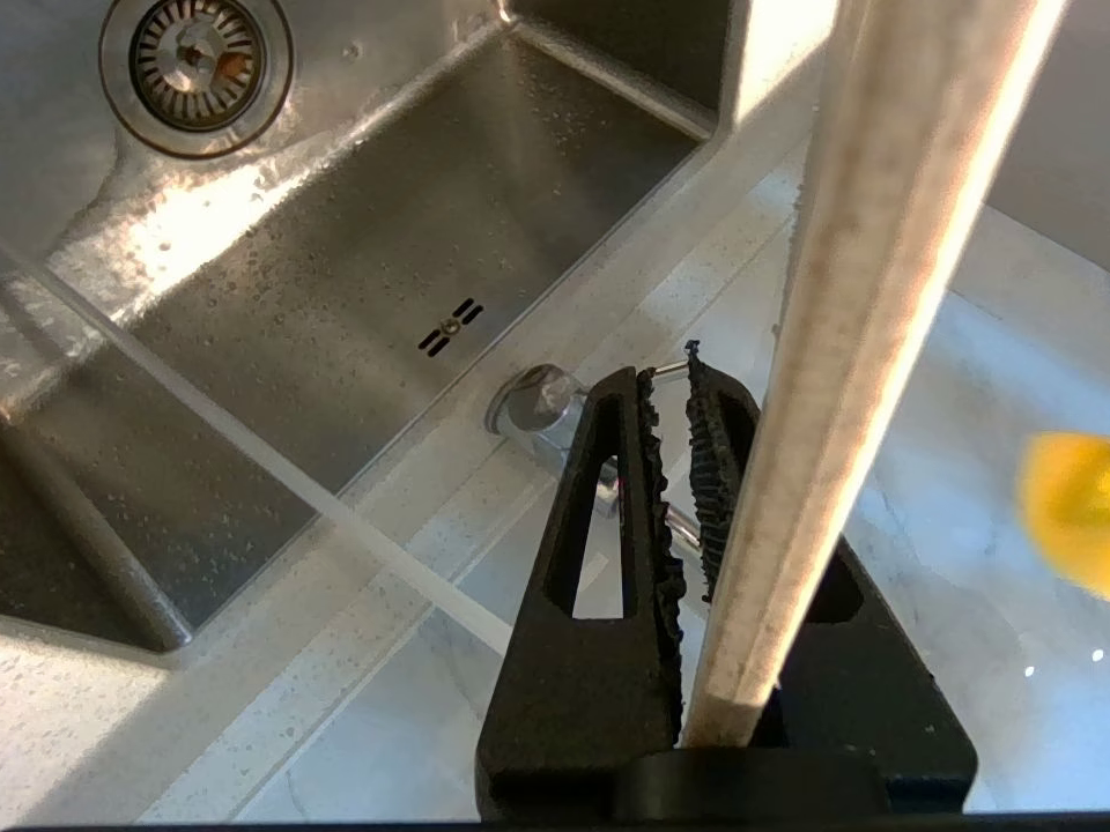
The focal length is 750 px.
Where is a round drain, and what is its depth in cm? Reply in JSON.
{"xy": [194, 53], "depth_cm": 43.4}
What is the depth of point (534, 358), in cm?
51.1
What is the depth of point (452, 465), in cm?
50.5
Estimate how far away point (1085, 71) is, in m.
0.524
